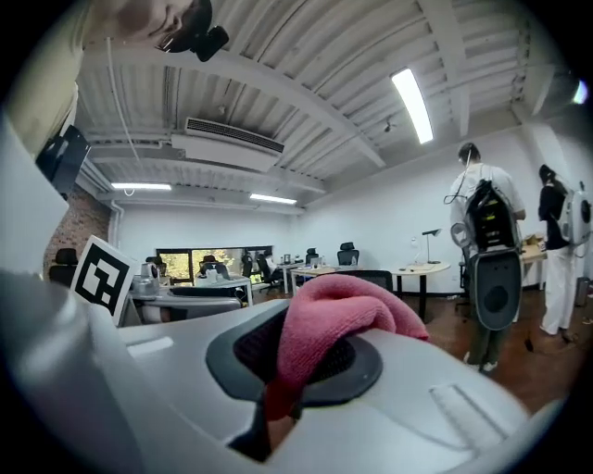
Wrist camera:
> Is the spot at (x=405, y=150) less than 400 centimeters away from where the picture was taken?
Yep.
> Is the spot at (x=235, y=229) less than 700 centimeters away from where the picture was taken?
Yep.
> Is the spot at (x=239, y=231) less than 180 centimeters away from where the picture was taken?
Nope.
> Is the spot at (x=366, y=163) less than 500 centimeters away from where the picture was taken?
Yep.
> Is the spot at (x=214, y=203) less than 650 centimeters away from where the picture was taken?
Yep.
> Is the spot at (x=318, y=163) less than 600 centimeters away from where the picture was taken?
Yep.
